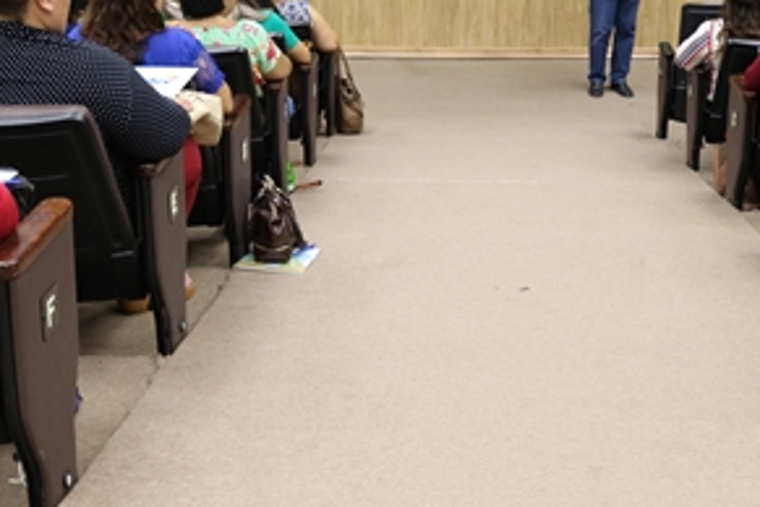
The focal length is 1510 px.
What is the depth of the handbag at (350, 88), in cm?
595.3
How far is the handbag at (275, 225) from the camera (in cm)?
414.5
